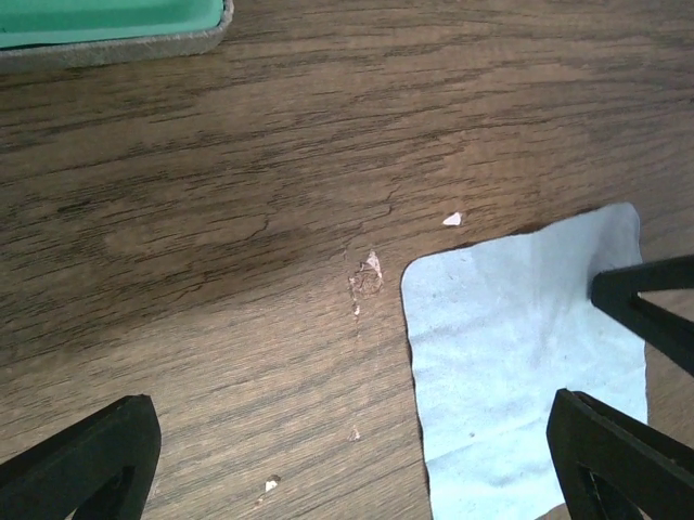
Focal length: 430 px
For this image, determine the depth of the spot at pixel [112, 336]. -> Around 4.8 inches.
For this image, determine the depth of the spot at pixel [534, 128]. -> Around 6.9 inches.
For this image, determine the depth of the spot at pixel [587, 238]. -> Around 7.6 inches.
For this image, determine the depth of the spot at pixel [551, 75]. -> Around 6.9 inches.
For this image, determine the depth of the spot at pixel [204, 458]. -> Around 5.4 inches.
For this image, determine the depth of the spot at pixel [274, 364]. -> Around 5.6 inches.
